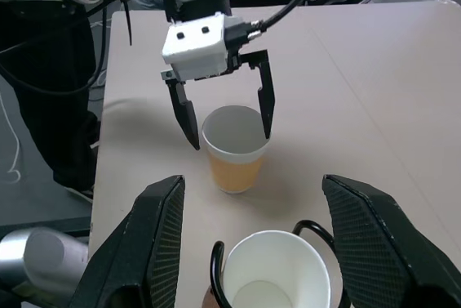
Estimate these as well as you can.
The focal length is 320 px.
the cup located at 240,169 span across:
2.5 inches
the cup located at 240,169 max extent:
3.9 inches
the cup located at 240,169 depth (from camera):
13.4 inches
